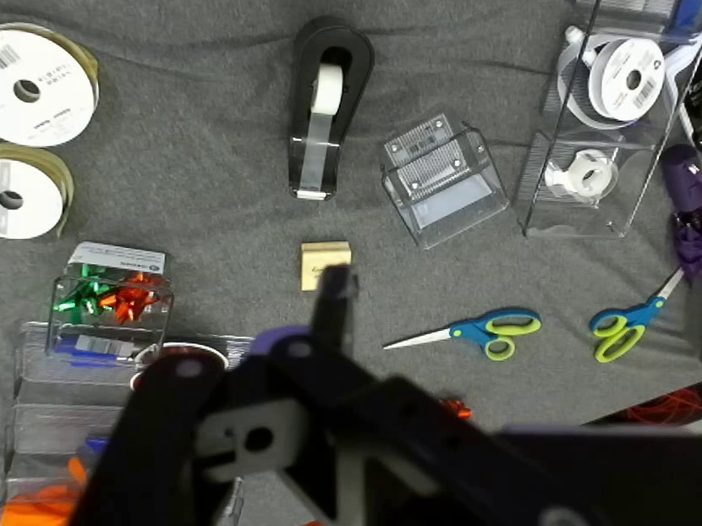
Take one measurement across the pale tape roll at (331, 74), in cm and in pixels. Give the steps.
Physical size: about 4.2 cm
Edges: (324, 113), (331, 65)
Apparent size = sqrt((331 - 324)^2 + (113 - 65)^2) = 49 px
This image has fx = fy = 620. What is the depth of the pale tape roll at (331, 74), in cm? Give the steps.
Depth = focal length * physical size / apparent size = 620 * 4.2 / 49 = 53.1 cm
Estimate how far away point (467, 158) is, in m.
0.668
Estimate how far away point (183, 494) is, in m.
0.081
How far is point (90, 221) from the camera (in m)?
0.616
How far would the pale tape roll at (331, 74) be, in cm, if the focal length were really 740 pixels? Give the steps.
Depth = focal length * physical size / apparent size = 740 * 4.2 / 49 = 63.4 cm
